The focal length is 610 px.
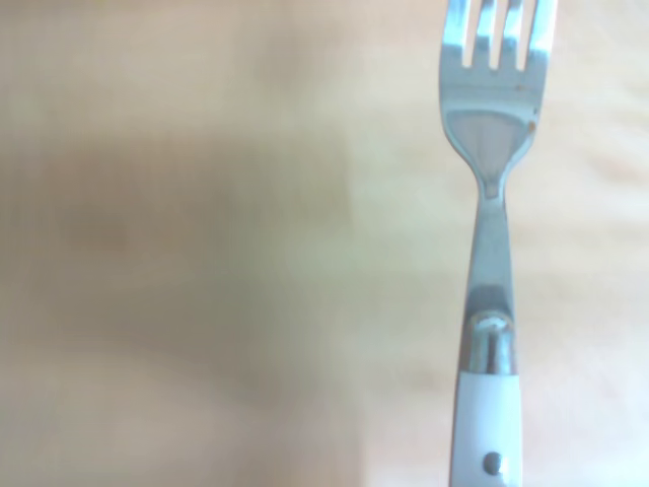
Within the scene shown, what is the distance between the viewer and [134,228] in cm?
24.3

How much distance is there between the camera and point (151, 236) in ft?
0.795

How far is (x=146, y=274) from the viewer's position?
0.240m

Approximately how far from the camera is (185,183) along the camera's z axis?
246 millimetres

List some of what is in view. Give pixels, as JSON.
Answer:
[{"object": "fork", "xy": [491, 254]}]

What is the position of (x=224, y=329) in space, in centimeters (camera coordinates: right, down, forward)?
(-4.2, 3.2, 23.6)

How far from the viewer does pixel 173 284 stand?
9.42 inches

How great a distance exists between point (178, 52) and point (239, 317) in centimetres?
11.3

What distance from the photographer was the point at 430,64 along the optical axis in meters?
0.253

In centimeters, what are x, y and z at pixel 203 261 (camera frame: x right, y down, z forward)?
(-5.1, 0.6, 24.1)

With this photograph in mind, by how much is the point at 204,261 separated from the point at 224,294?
0.051ft

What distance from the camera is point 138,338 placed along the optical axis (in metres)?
0.236

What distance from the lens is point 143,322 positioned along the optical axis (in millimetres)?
237
